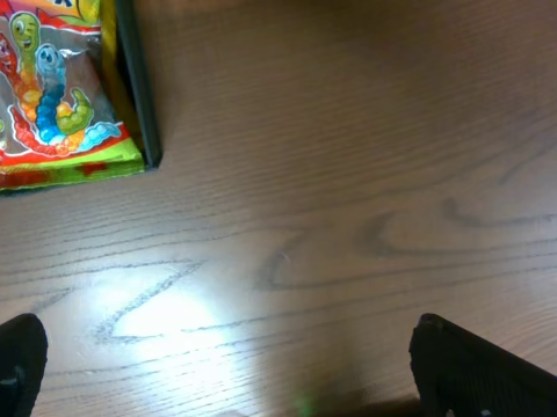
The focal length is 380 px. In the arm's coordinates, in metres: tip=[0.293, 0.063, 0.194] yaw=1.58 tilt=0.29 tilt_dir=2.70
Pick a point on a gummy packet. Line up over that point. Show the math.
Gummy packet: at (6, 125)
Going straight down, the gripper lands at: (193, 208)
Offset right in the picture: about -0.096 m
Offset up in the picture: about 0.060 m
Picture right, in the arm's axes = (cos(yaw), sin(yaw)) = (cos(1.58), sin(1.58)) = (-0.009, 1.000)
Picture up, in the arm's axes = (-sin(yaw), cos(yaw)) = (-1.000, -0.009)
Move = offset right * picture right + offset up * picture up = -0.096 * (-0.009, 1.000) + 0.060 * (-1.000, -0.009) = (-0.059, -0.097) m
Goal = tip + move = (0.293, 0.063) + (-0.059, -0.097) = (0.234, -0.034) m
Length of the move = sqrt((-0.059)^2 + (-0.097)^2) = 0.114 m
Lined up already (within 0.02 m)? 0.114 >= 0.02, so no
